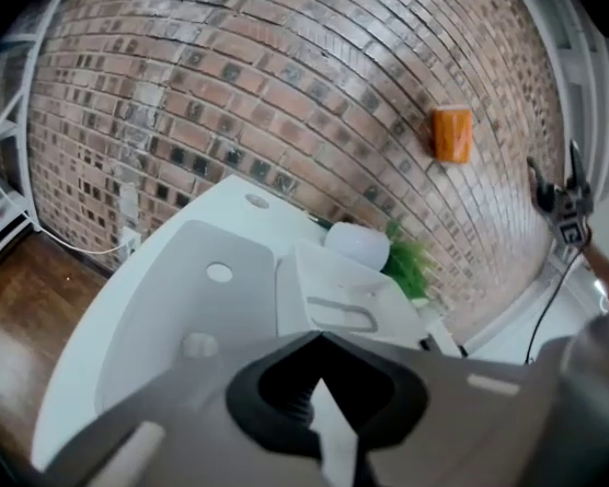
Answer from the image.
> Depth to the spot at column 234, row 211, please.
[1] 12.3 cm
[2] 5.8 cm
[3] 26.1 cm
[3] 26.1 cm
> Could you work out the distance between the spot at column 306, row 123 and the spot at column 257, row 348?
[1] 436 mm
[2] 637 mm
[1] 436 mm
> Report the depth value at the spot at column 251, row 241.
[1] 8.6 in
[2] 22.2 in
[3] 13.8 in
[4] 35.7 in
[1] 8.6 in
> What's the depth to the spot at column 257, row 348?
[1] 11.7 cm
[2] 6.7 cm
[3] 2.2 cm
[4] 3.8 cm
[1] 11.7 cm
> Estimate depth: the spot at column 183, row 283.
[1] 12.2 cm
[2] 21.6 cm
[1] 12.2 cm
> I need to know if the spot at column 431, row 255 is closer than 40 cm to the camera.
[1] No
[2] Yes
[1] No
